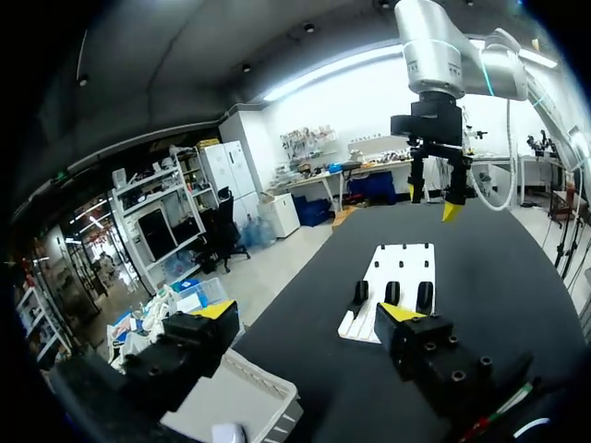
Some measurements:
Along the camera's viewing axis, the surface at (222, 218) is 2490 mm out.
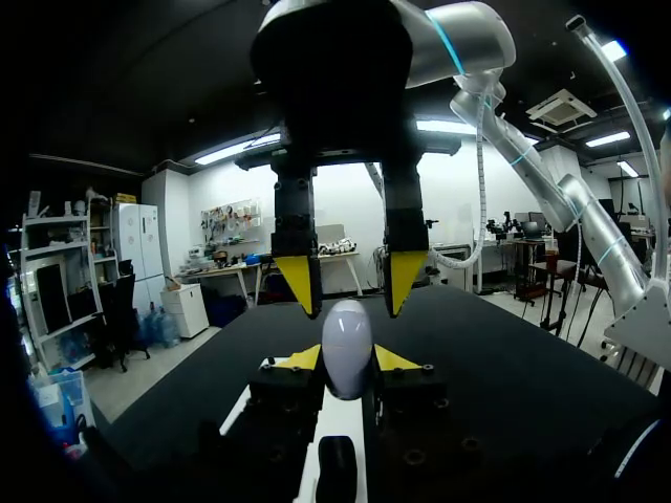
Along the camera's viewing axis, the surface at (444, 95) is 2460 mm out.
